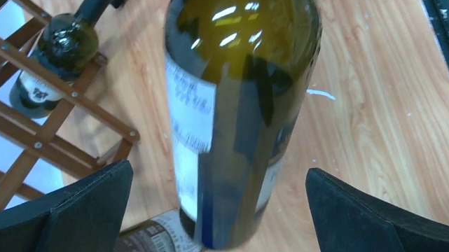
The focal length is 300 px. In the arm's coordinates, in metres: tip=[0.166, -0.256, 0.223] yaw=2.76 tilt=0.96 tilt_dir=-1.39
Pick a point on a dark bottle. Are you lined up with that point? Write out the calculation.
Dark bottle: pixel (157, 248)
Where the gripper would land if lowered vertically: (227, 167)
Error right in the image ≈ -0.162 m
Error up in the image ≈ -0.133 m
Image right, in the arm's axes = (cos(yaw), sin(yaw)) = (cos(2.76), sin(2.76)) = (-0.928, 0.372)
Image up, in the arm's axes = (-sin(yaw), cos(yaw)) = (-0.372, -0.928)
Move = error right · image right + error up · image up = -0.162 · (-0.928, 0.372) + (-0.133) · (-0.372, -0.928) = (0.200, 0.063) m
New position = tip + move = (0.166, -0.256) + (0.200, 0.063) = (0.366, -0.193) m
Length of the move = √(0.200² + 0.063²) = 0.210 m
Lined up (within 0.02 m)? 0.210 ≥ 0.02, so no
